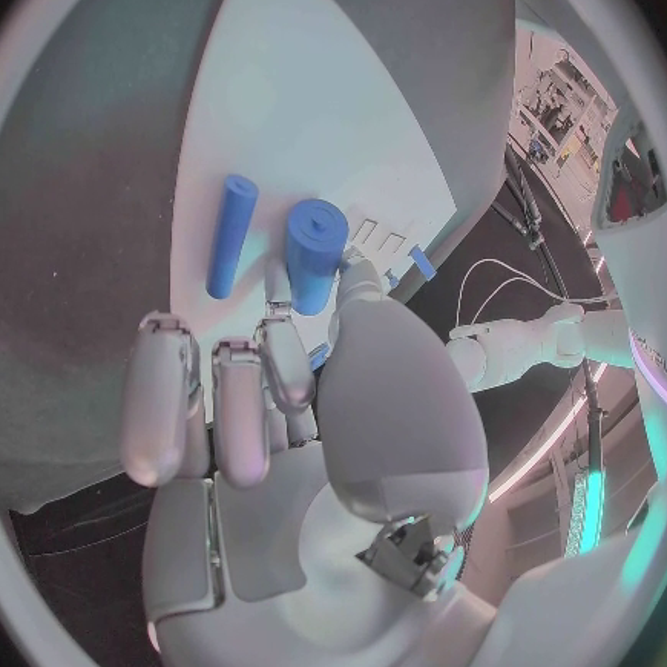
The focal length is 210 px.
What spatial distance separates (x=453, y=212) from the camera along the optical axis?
0.987ft

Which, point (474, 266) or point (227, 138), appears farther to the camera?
point (474, 266)

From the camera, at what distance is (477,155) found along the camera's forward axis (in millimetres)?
199

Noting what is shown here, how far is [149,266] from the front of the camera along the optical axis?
0.233 feet

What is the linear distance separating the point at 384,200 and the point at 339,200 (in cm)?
5.1

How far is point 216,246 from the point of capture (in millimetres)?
76

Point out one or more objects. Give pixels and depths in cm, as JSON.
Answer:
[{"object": "slimmer blue rod", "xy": [230, 232], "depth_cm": 7.3}]

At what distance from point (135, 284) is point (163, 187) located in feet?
0.144

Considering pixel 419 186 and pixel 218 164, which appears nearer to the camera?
pixel 218 164

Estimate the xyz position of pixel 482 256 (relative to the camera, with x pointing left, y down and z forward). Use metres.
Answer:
(-0.529, -0.210, 0.605)

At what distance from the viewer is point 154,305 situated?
87 mm

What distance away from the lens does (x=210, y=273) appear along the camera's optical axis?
0.279ft

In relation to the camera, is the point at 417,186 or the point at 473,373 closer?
the point at 417,186

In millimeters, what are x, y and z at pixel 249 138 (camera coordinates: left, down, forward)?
(32, -60, 61)

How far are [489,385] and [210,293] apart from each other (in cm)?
46.9

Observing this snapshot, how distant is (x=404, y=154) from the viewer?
0.123 metres

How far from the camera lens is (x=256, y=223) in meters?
0.095

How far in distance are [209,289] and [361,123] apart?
0.342 feet
